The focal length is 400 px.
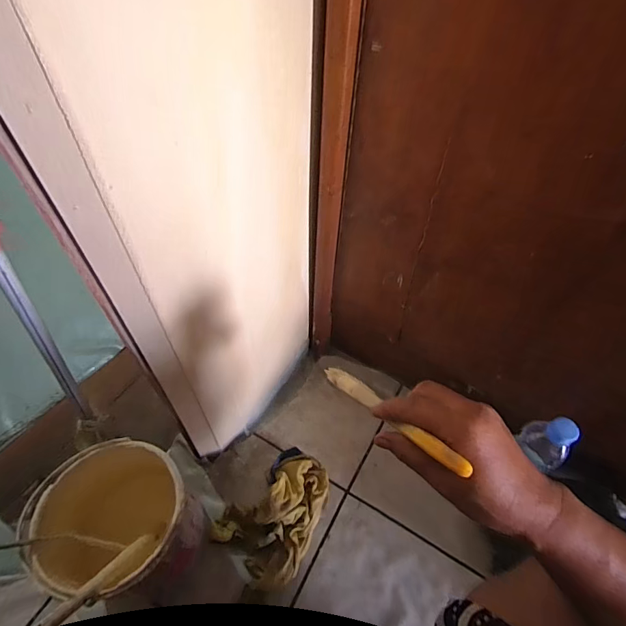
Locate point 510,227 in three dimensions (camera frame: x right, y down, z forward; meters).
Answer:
(0.216, -0.093, 0.441)

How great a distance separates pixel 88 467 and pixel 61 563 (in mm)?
135

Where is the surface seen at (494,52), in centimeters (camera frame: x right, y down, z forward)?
(15.6, -22.5, 34.6)

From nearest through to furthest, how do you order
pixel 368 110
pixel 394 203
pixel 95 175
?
pixel 95 175, pixel 368 110, pixel 394 203

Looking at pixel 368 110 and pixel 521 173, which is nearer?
pixel 521 173

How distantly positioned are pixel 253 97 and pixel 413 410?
304 millimetres

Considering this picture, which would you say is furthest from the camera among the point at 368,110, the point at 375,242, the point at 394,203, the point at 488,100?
the point at 375,242

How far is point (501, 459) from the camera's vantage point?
28.0 centimetres

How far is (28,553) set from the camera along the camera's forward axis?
475 mm

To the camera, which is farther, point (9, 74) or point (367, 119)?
point (367, 119)

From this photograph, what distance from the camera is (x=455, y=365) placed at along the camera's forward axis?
0.664 m

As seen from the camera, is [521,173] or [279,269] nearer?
[521,173]

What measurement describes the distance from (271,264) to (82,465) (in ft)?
1.427

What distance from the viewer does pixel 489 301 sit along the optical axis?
21.10 inches

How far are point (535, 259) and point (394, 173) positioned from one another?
0.619 ft

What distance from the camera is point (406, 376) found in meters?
0.790

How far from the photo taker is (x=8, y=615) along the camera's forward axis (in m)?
0.624

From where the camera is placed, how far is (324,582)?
2.039 ft

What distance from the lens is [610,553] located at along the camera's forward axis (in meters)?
0.270

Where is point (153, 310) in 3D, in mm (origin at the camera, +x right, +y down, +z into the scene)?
(-151, -2, 381)

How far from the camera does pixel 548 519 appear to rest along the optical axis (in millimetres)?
271

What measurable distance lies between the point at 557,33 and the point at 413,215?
0.229 meters

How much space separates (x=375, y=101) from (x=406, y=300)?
0.950 ft
